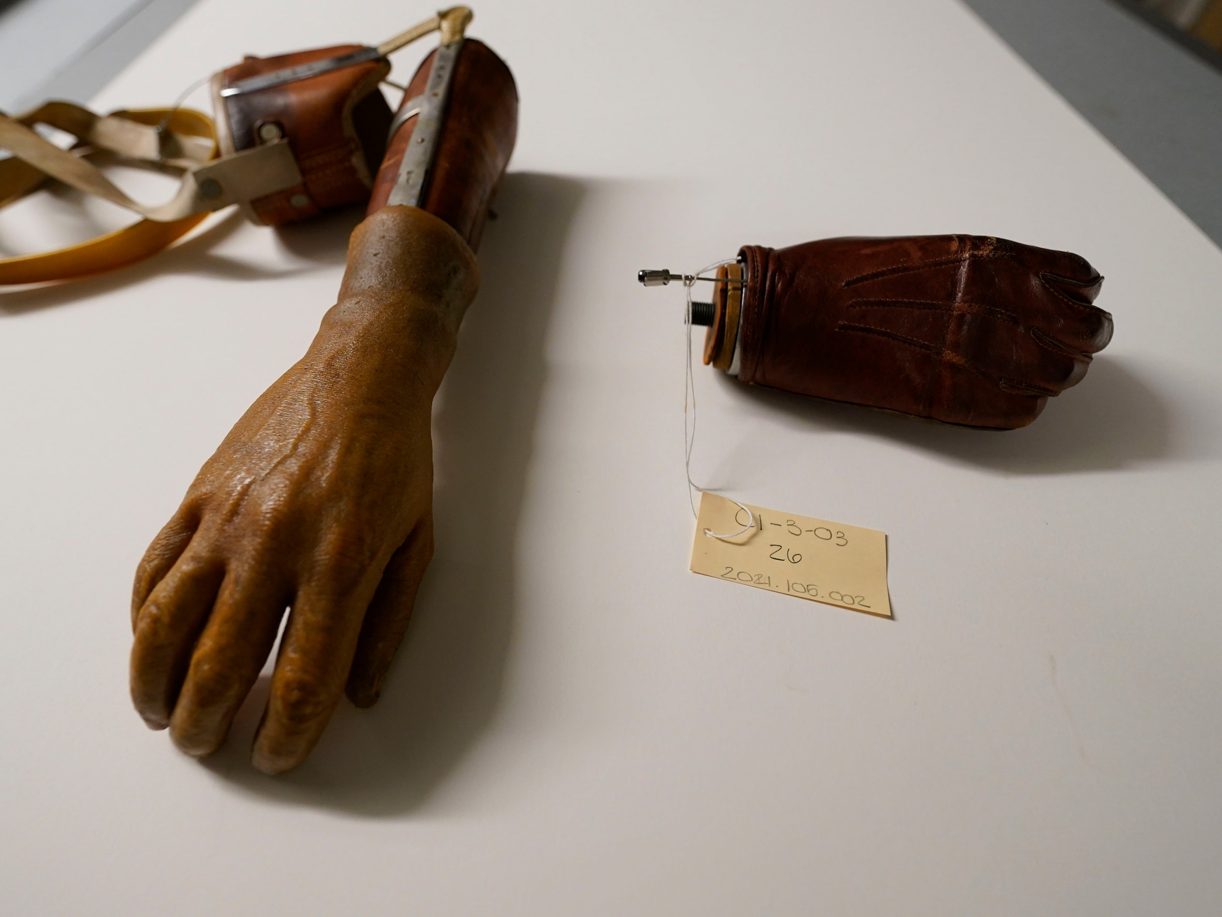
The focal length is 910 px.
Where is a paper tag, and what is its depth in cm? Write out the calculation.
Pixel: (792, 555)
Opposite edges: (694, 530), (886, 579)
Size in pixels = sqrt((886 - 694)^2 + (579 - 530)^2) = 198 px
Real size ≈ 7.6 cm
Depth = focal length * real size / size in pixels = 910 * 7.6 / 198 = 34.9 cm
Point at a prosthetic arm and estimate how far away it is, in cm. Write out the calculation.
Pixel: (334, 447)
Opposite edges: (203, 754), (484, 49)
Size in pixels = sqrt((484 - 203)^2 + (754 - 49)^2) = 759 px
Real size ≈ 26.7 cm
Depth = focal length * real size / size in pixels = 910 * 26.7 / 759 = 32.0 cm
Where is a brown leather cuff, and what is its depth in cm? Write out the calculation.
Pixel: (459, 140)
Opposite edges: (438, 217), (487, 47)
Size in pixels = sqrt((487 - 438)^2 + (217 - 47)^2) = 177 px
Real size ≈ 8.7 cm
Depth = focal length * real size / size in pixels = 910 * 8.7 / 177 = 44.7 cm
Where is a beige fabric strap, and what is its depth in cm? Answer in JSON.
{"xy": [77, 168], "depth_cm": 52.1}
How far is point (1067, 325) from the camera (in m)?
0.353
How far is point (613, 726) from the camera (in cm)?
31.7
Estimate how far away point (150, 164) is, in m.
0.602
